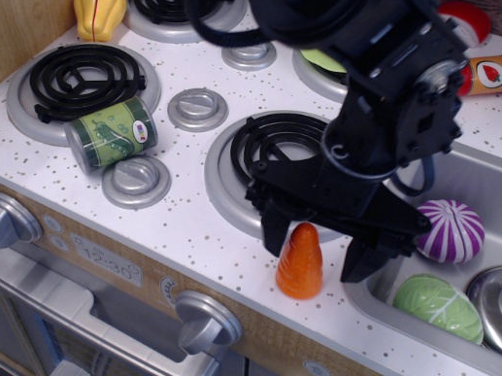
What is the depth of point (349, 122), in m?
0.273
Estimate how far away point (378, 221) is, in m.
0.315
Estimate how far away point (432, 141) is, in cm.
26.4
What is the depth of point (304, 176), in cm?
32.8
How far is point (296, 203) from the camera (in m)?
0.338
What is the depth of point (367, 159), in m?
0.270
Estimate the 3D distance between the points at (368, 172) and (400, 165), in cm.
1.5
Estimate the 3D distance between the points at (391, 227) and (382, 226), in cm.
0.5
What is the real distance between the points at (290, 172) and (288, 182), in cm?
0.7
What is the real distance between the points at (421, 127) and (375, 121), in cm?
2.0
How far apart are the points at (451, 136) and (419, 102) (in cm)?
4.8
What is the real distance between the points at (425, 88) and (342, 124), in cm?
6.1
